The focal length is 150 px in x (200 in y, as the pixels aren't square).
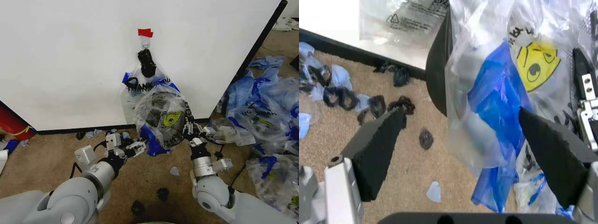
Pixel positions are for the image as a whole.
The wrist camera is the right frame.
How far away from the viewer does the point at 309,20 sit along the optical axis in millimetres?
382

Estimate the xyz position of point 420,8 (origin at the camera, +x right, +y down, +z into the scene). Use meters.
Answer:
(-0.060, -0.179, 0.346)

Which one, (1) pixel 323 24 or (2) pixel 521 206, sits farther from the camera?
(2) pixel 521 206

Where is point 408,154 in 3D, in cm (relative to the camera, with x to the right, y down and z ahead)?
(-13.6, 10.8, 53.2)

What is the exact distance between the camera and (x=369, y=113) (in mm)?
492

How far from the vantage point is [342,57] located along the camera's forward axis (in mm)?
484

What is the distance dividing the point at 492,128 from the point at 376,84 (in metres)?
0.495

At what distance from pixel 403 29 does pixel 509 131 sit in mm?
321

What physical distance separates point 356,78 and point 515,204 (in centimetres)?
80.5

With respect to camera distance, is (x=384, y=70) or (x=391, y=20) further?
(x=384, y=70)

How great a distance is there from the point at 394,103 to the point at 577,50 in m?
0.507

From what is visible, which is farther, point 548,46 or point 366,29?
point 366,29

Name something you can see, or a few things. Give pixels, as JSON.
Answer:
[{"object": "trash bin", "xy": [439, 61]}]

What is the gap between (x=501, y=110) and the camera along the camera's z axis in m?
0.135

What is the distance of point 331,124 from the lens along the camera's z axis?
425 mm

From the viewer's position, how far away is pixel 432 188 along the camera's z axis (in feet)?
1.777

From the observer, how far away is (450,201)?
0.568 metres

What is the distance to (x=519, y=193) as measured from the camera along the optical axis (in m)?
0.748
